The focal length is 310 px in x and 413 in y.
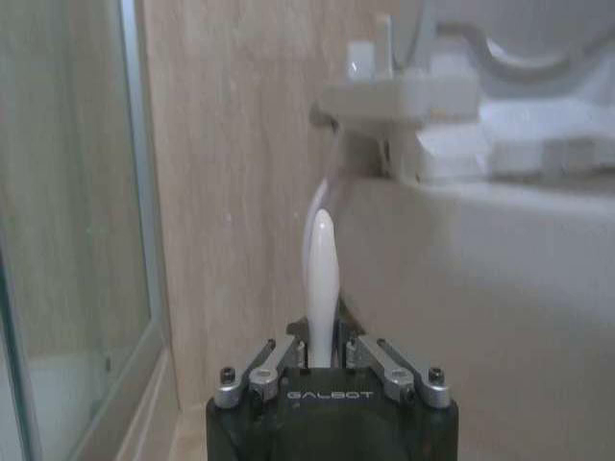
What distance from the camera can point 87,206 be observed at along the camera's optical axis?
0.489 m

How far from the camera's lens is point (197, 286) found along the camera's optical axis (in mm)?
704

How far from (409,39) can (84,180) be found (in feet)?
1.651

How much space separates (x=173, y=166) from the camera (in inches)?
26.26

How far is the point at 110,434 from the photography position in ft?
1.591

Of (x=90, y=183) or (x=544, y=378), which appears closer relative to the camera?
(x=544, y=378)

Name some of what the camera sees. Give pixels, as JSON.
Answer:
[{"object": "toilet brush", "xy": [322, 275]}]

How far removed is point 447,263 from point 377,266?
0.137m

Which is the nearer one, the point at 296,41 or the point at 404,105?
the point at 404,105

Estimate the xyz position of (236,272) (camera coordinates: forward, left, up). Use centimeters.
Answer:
(72.0, 17.3, -6.9)

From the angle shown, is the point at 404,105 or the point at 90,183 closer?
the point at 404,105

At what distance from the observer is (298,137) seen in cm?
72.3

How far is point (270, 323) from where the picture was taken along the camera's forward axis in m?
0.747

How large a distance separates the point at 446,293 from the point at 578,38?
344 millimetres

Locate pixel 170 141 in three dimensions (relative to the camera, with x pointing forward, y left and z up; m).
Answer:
(0.661, 0.301, 0.145)

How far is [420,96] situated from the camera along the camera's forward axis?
214mm

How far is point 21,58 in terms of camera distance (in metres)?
0.383

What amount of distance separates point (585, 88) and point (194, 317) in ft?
2.541
